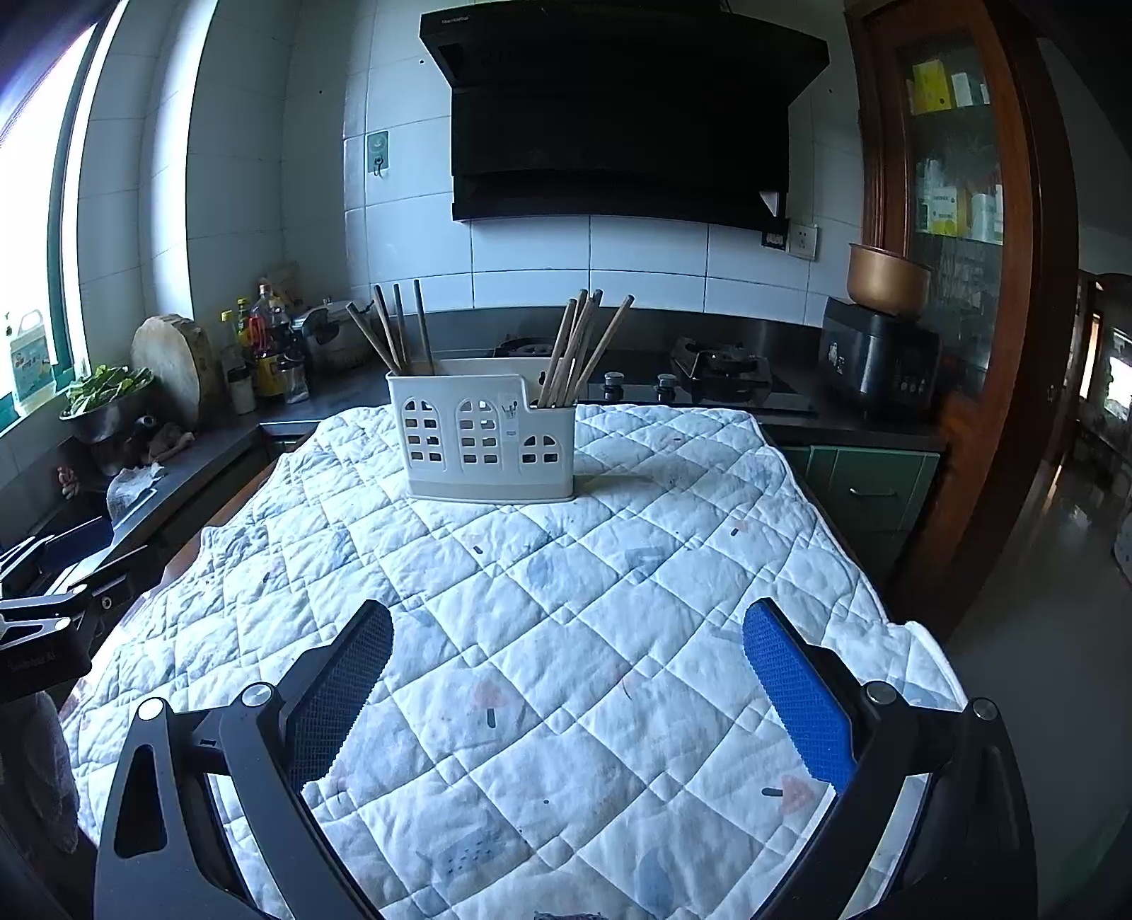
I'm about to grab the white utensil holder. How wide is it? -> 184 mm
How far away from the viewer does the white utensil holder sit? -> 431 mm
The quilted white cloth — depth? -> 234 mm
